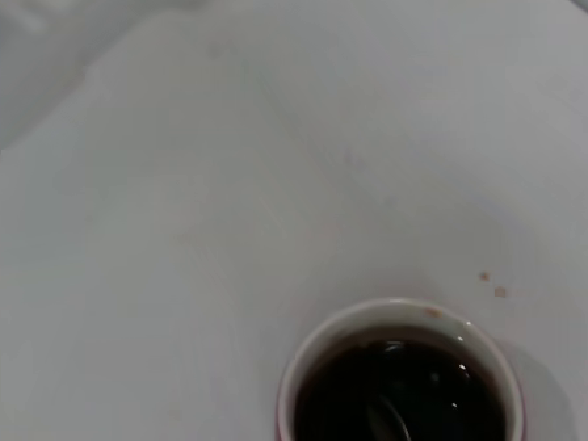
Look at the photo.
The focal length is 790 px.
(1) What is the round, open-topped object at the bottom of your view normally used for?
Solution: It is normally used for holding drinks.
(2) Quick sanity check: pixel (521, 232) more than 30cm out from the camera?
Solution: yes
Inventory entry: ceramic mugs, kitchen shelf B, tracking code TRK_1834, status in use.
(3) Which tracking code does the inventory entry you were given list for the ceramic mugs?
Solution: The tracking code listed for the ceramic mugs is TRK_1834.
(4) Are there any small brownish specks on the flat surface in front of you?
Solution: Yes, there are a couple of small brownish specks on the surface.
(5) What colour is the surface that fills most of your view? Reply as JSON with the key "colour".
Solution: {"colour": "grey"}
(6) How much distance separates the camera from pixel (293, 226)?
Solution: 39.3cm
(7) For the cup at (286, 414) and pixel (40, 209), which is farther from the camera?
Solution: pixel (40, 209)
